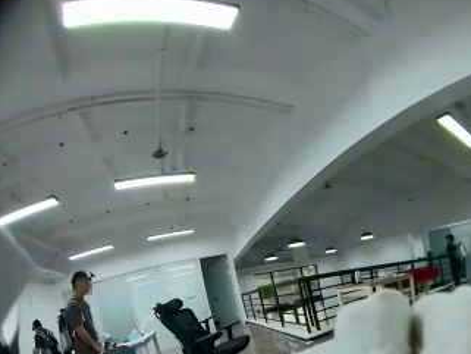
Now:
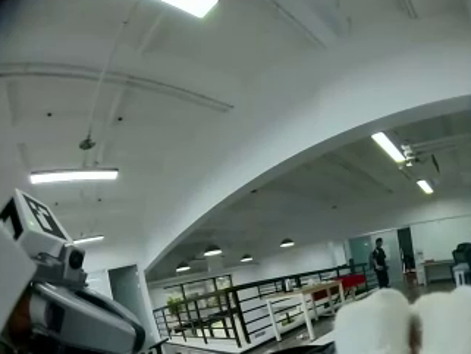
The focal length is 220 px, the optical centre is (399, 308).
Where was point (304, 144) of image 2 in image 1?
[360, 134]
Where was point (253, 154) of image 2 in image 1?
[316, 151]
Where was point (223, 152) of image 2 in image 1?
[292, 151]
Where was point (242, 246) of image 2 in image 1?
[326, 238]
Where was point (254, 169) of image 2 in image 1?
[318, 165]
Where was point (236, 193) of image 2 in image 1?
[305, 189]
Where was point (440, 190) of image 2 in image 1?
out of view
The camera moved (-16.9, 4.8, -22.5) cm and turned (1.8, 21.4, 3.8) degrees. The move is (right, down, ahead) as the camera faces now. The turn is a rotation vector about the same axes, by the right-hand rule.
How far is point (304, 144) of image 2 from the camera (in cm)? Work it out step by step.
In image 1: (360, 134)
Lens distortion: too large to triangulate
Depth by eye ≈ 172.5 cm
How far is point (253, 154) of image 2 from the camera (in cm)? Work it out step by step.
In image 1: (316, 151)
Lens distortion: too large to triangulate
Depth by eye ≈ 195.4 cm
